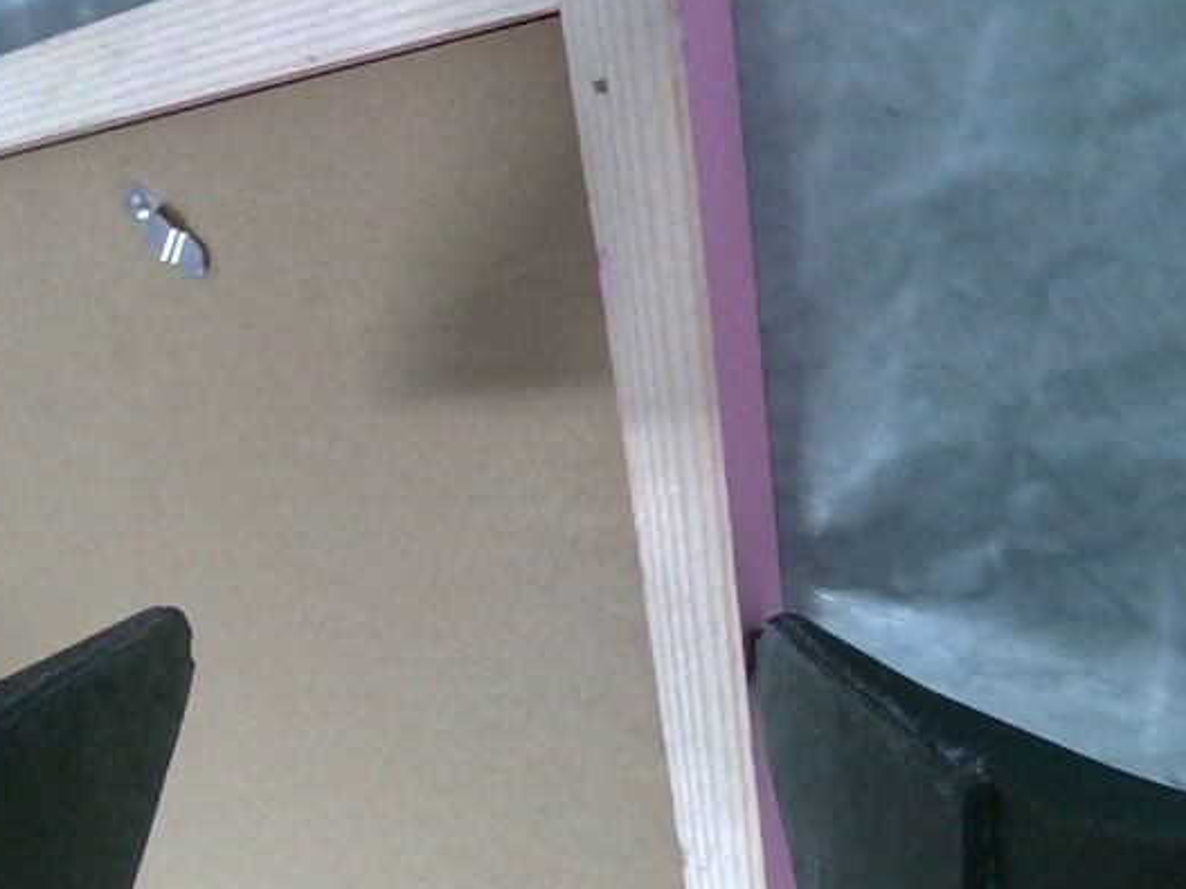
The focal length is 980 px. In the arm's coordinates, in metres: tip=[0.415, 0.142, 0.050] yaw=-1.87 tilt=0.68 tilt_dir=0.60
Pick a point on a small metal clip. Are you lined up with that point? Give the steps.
Small metal clip: pixel (176, 248)
Where the gripper would land if lowered straight down: (572, 545)
Offset right in the picture ≈ -0.090 m
Offset up in the picture ≈ 0.042 m
Picture right, in the arm's axes = (cos(yaw), sin(yaw)) = (cos(-1.87), sin(-1.87)) = (-0.295, -0.956)
Picture up, in the arm's axes = (-sin(yaw), cos(yaw)) = (0.956, -0.295)
Move = offset right × picture right + offset up × picture up = -0.090 × (-0.295, -0.956) + 0.042 × (0.956, -0.295) = (0.067, 0.074) m
New position = tip + move = (0.415, 0.142) + (0.067, 0.074) = (0.482, 0.216) m
Length of the move = √(0.067² + 0.074²) = 0.100 m
Lined up (within 0.02 m)? 0.100 ≥ 0.02, so no
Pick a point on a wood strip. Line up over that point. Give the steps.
Wood strip: pixel (255, 30)
Where the gripper would land if lowered straight down: (572, 545)
Offset right in the picture ≈ -0.059 m
Offset up in the picture ≈ 0.082 m
Picture right, in the arm's axes = (cos(yaw), sin(yaw)) = (cos(-1.87), sin(-1.87)) = (-0.295, -0.956)
Picture up, in the arm's axes = (-sin(yaw), cos(yaw)) = (0.956, -0.295)
Move = offset right × picture right + offset up × picture up = -0.059 × (-0.295, -0.956) + 0.082 × (0.956, -0.295) = (0.096, 0.032) m
New position = tip + move = (0.415, 0.142) + (0.096, 0.032) = (0.511, 0.174) m
Length of the move = √(0.096² + 0.032²) = 0.101 m
Lined up before moving (within 0.02 m)? 0.101 ≥ 0.02, so no
